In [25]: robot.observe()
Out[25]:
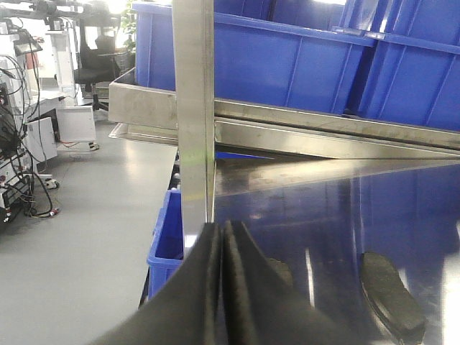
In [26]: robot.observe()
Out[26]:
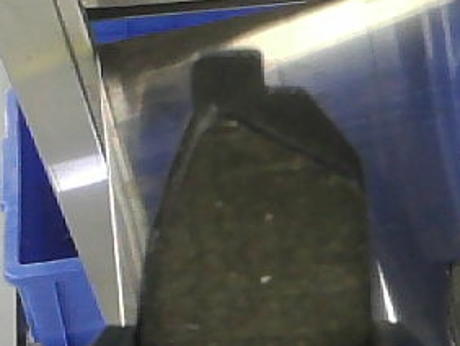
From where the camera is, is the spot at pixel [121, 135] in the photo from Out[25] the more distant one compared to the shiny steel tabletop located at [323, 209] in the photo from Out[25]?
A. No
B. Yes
B
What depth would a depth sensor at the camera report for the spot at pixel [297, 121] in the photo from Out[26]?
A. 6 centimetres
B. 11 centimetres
B
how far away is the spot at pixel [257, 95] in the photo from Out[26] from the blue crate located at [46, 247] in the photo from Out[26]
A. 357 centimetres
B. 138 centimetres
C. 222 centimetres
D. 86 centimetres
D
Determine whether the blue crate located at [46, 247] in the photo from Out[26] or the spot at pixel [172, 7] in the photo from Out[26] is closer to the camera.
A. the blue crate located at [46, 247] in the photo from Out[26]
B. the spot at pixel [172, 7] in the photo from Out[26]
B
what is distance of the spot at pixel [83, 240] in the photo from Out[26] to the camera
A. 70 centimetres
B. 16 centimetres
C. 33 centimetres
A
